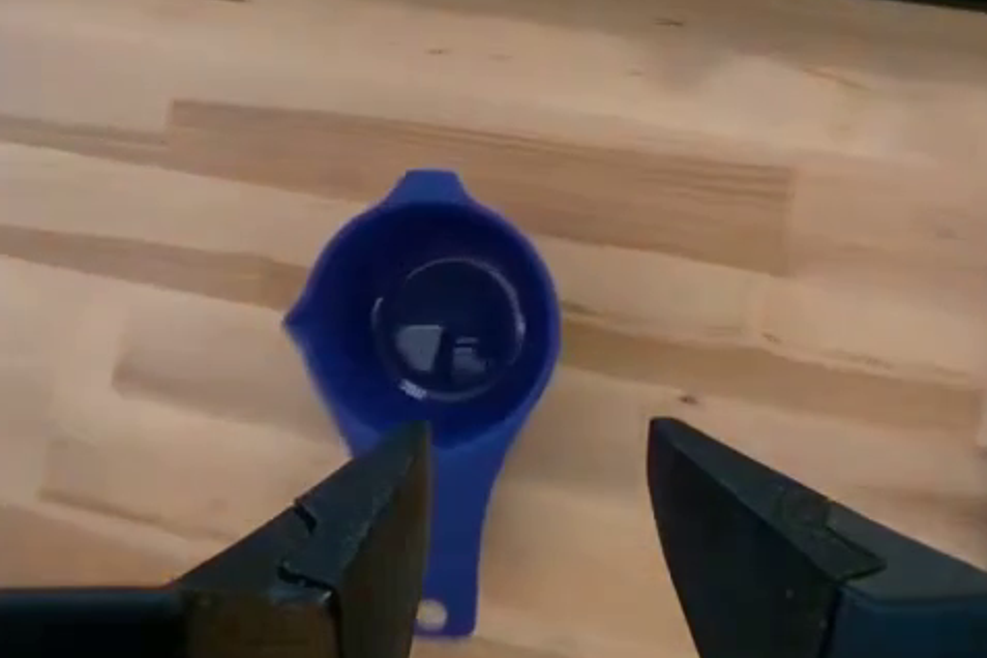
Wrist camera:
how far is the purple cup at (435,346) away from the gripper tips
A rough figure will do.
13 cm.
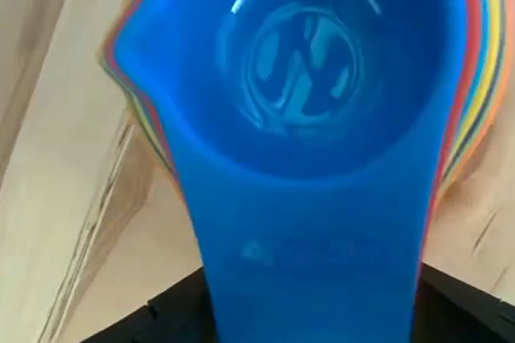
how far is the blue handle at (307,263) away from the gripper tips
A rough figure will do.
4 cm.
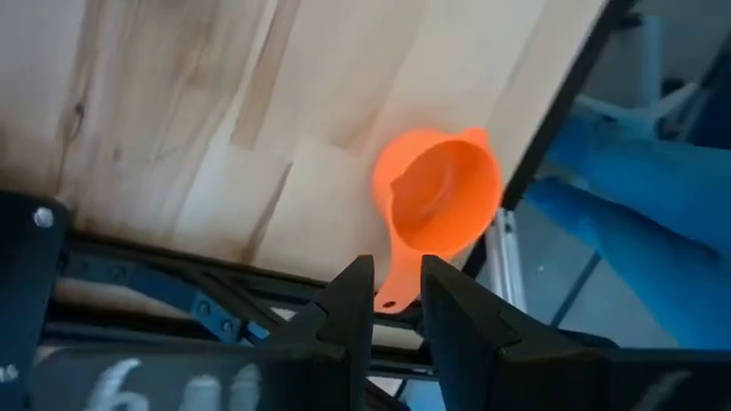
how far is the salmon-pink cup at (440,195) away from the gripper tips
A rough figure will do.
20 cm.
